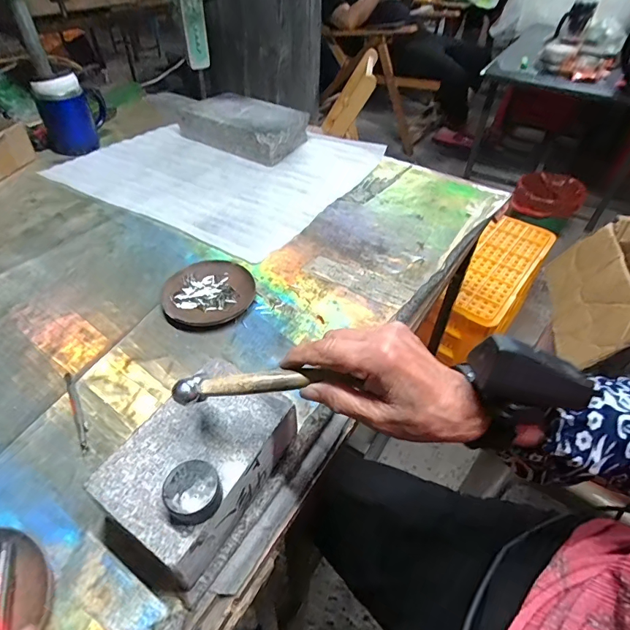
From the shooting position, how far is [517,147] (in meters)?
2.204

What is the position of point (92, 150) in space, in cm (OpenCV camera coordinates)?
(-44.7, -33.0, 82.0)

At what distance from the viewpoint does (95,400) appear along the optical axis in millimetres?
416

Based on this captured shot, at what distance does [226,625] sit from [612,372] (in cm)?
46.4

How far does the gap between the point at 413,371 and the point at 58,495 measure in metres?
0.321

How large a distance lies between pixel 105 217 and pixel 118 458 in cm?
47.3

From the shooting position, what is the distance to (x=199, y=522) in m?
0.283

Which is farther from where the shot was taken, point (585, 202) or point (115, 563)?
point (585, 202)

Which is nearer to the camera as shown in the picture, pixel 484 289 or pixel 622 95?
pixel 484 289

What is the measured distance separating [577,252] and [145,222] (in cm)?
64.2

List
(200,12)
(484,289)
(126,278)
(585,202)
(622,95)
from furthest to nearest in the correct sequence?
1. (585,202)
2. (622,95)
3. (200,12)
4. (484,289)
5. (126,278)

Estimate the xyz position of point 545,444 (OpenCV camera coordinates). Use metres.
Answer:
(0.152, 0.086, 0.270)

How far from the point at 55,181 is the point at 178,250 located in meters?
0.327

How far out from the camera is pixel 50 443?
15.19 inches

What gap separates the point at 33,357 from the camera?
45.1cm

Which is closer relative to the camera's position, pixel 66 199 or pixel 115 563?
pixel 115 563

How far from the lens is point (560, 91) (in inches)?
54.16

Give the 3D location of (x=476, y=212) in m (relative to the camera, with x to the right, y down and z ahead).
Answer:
(0.275, -0.174, 0.693)

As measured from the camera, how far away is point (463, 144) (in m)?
2.284

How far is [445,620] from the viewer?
0.361 meters

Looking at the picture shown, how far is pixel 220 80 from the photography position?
1.631 m

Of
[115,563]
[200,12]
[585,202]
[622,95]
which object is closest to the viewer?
[115,563]

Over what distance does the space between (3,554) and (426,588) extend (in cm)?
35.6
